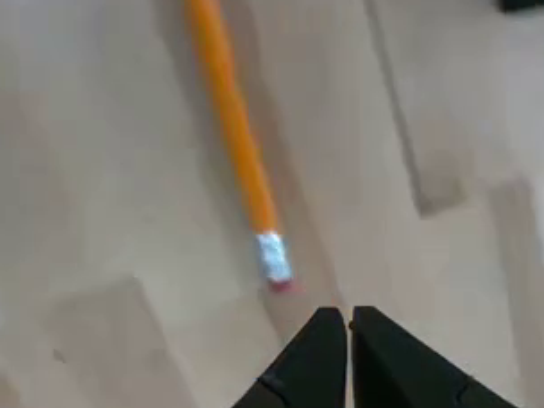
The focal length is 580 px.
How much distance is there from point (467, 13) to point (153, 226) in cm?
11.1

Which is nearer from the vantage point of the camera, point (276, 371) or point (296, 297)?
point (276, 371)

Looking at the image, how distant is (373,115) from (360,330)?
0.306 feet

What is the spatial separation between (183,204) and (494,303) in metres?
0.11

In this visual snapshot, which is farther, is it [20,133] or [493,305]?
[493,305]

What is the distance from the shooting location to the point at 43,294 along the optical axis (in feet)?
0.52

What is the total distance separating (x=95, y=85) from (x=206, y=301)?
6.6cm

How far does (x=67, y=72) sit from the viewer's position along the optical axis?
0.488ft

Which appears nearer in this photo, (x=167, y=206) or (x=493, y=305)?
(x=167, y=206)

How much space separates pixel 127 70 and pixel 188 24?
20 mm

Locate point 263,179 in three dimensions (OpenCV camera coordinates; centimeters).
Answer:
(-0.2, -0.7, 16.7)

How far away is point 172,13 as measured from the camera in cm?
15.2

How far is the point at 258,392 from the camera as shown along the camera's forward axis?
0.231 feet

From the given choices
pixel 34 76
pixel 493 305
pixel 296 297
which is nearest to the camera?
pixel 34 76

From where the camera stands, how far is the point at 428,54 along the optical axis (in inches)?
6.78

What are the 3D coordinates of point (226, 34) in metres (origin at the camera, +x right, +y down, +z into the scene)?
(-0.012, -0.044, 0.157)

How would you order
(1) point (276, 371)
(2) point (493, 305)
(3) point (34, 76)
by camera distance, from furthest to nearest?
1. (2) point (493, 305)
2. (3) point (34, 76)
3. (1) point (276, 371)

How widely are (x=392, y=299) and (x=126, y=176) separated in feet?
0.30

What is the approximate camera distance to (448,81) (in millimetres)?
176

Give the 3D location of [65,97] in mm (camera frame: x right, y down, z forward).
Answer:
(-51, -26, 150)

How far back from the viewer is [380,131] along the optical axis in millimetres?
173

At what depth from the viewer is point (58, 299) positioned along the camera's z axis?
0.16 metres

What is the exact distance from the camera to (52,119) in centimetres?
15.0
